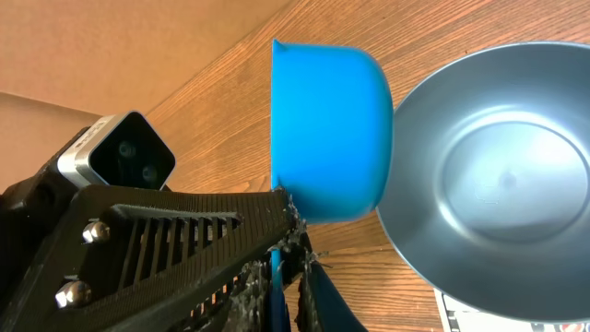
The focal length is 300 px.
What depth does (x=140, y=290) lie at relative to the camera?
77 mm

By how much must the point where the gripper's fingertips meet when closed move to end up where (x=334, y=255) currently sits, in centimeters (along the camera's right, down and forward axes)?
(5.1, 7.6, 26.8)

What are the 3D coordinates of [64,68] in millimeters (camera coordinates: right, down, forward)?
(-405, -170, 525)

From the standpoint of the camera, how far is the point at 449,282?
204 millimetres

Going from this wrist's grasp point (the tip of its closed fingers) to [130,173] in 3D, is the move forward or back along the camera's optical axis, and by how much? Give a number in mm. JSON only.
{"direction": "forward", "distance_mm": 60}

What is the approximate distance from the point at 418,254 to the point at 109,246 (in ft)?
0.67

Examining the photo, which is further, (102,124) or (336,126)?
(102,124)

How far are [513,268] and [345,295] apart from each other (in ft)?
0.61

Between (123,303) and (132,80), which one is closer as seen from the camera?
(123,303)

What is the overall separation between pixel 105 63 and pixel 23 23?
11.8 centimetres

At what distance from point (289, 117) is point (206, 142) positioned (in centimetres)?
47.6

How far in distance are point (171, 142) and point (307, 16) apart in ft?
1.25

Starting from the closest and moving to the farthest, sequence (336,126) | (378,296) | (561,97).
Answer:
(336,126), (561,97), (378,296)

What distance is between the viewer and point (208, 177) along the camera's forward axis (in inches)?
21.12

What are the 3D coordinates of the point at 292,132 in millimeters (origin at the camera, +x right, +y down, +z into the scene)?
(0, -11, 101)

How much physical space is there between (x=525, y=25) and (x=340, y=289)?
32.4 centimetres

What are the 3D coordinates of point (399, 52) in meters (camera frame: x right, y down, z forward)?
(0.122, -0.128, 0.338)

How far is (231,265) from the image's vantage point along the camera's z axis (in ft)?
0.27

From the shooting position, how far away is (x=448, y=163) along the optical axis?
0.846ft

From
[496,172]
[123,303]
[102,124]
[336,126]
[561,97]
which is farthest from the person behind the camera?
[496,172]

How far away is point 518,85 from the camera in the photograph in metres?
0.21

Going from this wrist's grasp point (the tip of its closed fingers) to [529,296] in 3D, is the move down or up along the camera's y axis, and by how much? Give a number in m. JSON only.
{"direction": "down", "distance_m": 0.046}

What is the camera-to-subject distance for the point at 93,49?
0.49m

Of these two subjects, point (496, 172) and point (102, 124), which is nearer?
point (102, 124)

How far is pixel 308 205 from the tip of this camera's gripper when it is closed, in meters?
0.03

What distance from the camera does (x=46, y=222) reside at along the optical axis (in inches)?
3.77

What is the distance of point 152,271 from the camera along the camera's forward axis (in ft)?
0.29
